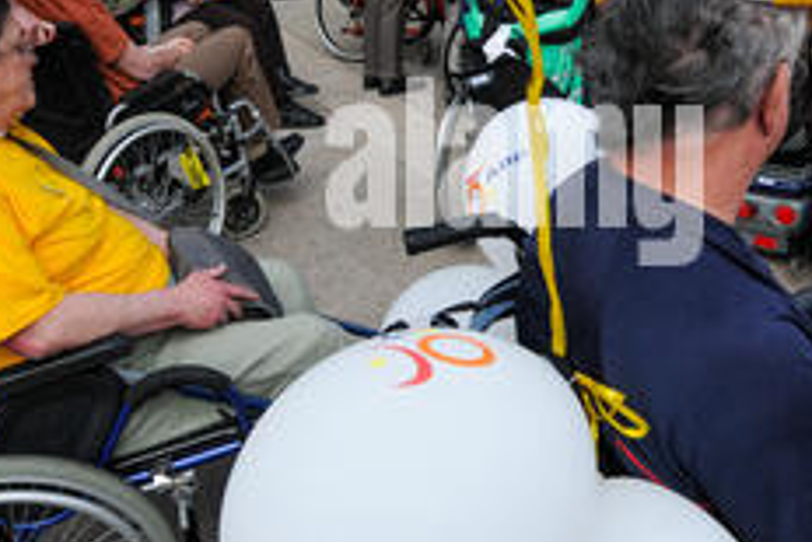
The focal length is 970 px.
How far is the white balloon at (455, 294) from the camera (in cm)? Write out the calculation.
Edge pixels: (382, 320), (515, 333)
Actual size ≈ 30.0 cm
Size in the image = √((515 − 382)² + (333 − 320)²) = 134 px
Depth = focal length × actual size / size in the image = 970 × 30.0 / 134 = 217.2 cm
